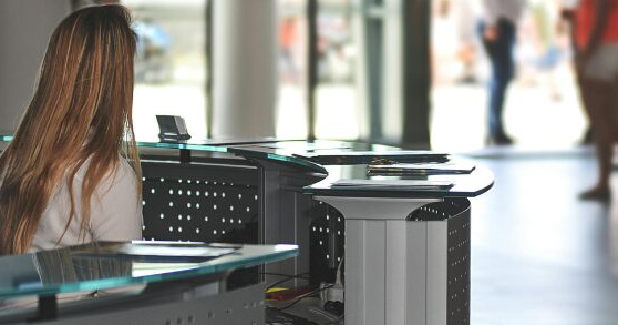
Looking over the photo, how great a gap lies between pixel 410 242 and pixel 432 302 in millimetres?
139

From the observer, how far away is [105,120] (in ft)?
12.0

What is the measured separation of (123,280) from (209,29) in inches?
488

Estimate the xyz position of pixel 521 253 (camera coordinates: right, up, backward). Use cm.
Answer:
(113, -48, -895)

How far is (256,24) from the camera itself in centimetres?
1458

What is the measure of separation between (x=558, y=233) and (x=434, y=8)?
662 centimetres

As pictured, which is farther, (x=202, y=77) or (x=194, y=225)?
(x=202, y=77)

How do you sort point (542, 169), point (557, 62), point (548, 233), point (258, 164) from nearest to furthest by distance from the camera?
point (258, 164) → point (548, 233) → point (542, 169) → point (557, 62)

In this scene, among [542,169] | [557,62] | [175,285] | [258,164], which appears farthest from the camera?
[557,62]

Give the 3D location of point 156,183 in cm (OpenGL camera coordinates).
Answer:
(-47, -7, -532)

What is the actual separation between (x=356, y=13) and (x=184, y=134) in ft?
34.0

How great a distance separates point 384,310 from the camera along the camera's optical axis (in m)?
3.70

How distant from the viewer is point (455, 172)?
4121 millimetres

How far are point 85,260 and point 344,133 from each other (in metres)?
12.3

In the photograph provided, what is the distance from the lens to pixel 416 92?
15239mm

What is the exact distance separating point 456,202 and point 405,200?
0.46 m

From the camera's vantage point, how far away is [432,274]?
3.69m

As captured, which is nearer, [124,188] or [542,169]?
[124,188]

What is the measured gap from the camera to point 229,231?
16.7 ft

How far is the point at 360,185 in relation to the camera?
12.1 feet

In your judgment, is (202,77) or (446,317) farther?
(202,77)

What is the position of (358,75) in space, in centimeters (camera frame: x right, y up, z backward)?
(44, 78, -1521)

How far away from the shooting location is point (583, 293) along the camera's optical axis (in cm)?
770
